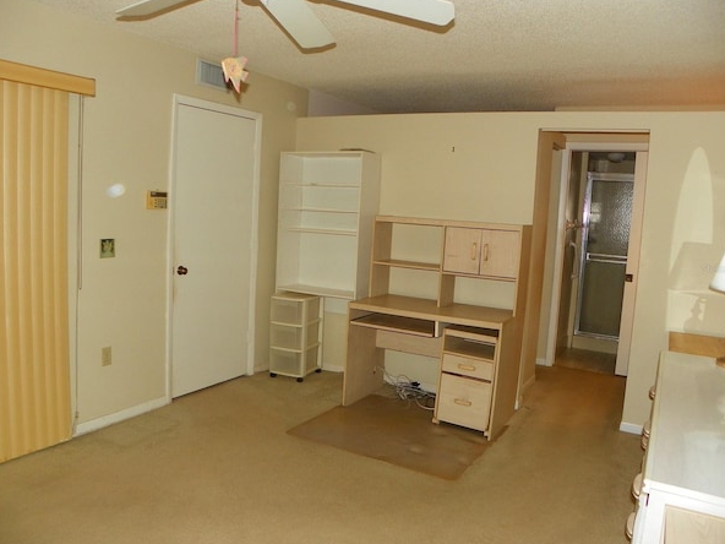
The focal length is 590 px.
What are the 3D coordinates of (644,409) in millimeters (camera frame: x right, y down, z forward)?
(1966, 959, 4117)

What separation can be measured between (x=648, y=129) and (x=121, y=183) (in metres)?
3.46

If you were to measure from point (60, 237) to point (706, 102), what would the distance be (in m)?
5.05

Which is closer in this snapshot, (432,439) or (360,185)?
(432,439)

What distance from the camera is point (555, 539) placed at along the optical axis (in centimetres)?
276

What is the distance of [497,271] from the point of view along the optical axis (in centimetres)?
413

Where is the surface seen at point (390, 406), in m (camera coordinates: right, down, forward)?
(0.21, 1.02, 4.47)

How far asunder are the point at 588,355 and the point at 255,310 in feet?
12.1

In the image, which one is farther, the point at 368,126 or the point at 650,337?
the point at 368,126

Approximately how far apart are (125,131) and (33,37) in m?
0.72

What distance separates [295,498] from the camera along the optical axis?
3006 millimetres

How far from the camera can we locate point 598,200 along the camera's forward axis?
6390 mm

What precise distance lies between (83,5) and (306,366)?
10.1 feet

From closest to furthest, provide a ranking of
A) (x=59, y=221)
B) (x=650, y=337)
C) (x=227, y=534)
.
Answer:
(x=227, y=534)
(x=59, y=221)
(x=650, y=337)

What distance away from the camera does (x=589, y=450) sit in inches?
150

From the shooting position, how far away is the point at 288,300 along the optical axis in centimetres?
486

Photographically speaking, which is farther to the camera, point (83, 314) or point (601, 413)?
point (601, 413)

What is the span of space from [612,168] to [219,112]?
4.26 m

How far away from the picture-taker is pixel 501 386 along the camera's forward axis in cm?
400

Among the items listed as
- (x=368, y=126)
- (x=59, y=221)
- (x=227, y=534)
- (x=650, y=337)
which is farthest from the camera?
(x=368, y=126)

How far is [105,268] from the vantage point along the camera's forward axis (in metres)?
3.65

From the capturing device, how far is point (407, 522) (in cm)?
284

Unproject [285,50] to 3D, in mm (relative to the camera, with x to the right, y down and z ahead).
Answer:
(-512, -1477, 3907)
